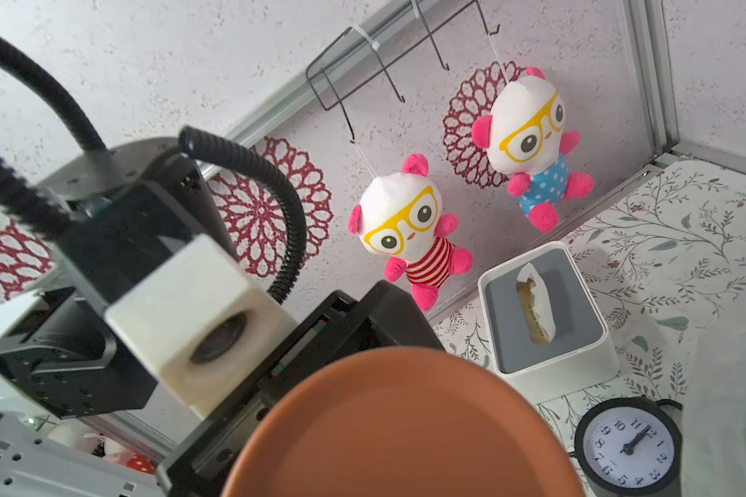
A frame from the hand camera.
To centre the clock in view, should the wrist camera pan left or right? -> right
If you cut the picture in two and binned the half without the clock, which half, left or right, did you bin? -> left
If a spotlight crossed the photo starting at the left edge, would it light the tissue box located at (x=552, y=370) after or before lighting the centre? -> after
